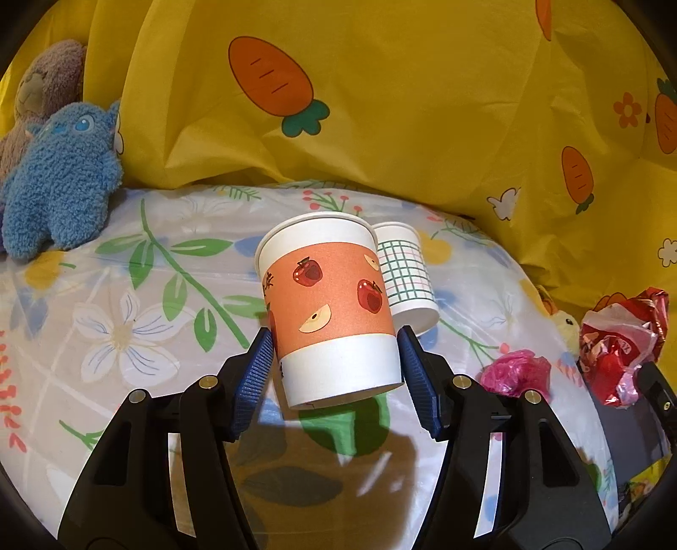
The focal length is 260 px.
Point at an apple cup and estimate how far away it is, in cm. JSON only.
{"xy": [330, 320], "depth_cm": 9.6}
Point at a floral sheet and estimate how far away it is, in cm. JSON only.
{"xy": [151, 304], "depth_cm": 16.1}
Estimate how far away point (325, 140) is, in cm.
31.0
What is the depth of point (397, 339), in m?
0.11
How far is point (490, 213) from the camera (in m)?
0.32
